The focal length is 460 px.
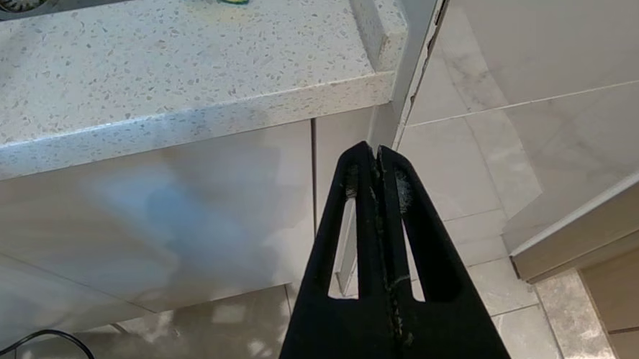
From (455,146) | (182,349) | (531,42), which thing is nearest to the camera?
(531,42)

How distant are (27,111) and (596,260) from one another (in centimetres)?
91.9

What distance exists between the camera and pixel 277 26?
0.331 m

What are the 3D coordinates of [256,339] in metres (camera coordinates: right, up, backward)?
(-0.135, -0.347, -1.010)

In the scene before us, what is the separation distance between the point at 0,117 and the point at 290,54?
0.192 meters

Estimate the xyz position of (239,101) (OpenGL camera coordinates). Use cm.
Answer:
(-5.2, 5.2, -30.8)

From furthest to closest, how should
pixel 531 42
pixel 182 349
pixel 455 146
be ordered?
1. pixel 182 349
2. pixel 455 146
3. pixel 531 42

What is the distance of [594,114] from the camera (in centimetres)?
40.3

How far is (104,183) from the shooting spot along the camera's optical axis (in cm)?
40.3

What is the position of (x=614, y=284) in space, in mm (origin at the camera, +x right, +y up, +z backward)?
(601, -214, -925)

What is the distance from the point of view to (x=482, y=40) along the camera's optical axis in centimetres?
27.1

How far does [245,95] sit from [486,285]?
88.5cm

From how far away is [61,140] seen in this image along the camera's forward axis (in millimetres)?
300

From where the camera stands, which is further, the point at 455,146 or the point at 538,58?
the point at 455,146

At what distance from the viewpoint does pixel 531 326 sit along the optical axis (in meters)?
1.012

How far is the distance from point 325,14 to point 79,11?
17.5cm

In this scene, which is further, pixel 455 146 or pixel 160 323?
pixel 160 323

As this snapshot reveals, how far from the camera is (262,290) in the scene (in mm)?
1030

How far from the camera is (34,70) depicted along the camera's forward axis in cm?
31.5

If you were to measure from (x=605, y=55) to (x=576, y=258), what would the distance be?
646mm

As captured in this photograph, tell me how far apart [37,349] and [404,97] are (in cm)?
103.0

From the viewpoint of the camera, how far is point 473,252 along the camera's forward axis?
0.899 m

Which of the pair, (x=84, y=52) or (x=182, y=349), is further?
(x=182, y=349)
